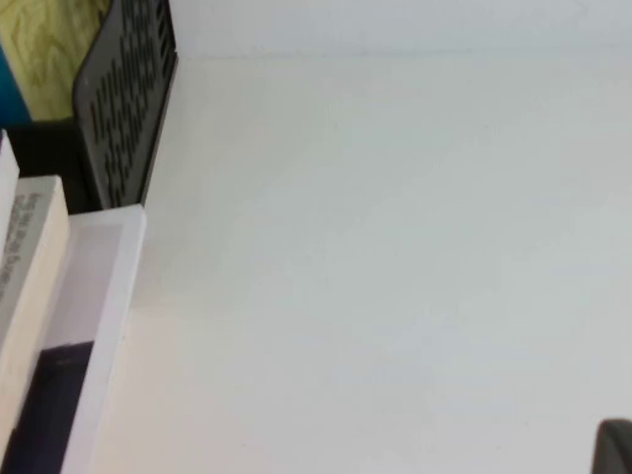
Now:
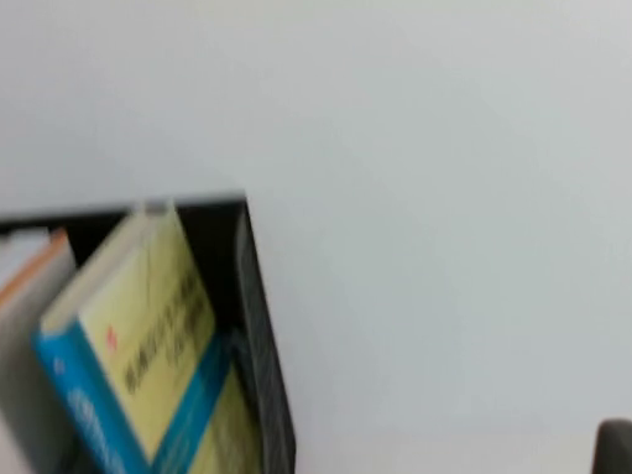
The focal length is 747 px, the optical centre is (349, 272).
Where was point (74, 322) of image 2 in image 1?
out of view
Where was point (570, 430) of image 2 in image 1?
[509, 37]
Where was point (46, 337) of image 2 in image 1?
out of view
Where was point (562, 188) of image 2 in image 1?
out of view
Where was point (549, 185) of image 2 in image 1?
out of view
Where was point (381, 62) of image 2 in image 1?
out of view
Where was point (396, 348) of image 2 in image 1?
out of view
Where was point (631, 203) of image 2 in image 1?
out of view
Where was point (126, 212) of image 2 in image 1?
out of view
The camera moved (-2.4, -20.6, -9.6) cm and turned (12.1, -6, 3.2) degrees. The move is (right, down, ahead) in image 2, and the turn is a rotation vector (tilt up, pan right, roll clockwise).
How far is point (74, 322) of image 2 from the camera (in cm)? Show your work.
In image 1: out of view, so can't triangulate
Estimated depth ~ 39.4 cm
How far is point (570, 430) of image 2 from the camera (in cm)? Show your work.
In image 1: (509, 37)
Lens distortion: small
With the camera's turn undone = (509, 37) rotated by (-12.1, 6, -3.2) degrees = (575, 188)
Shift in y = 188 - 430 = -242 px
Pixels from centre = 188 - 272 = -84 px
Depth = (focal length * move down - pixels from centre * move ahead) / shift = (747 * (-20.6) - (-84) * (-9.6)) / (-242) = (-15388.2 - 806.4) / (-242) = -16194.6 / (-242) = 66.9 cm
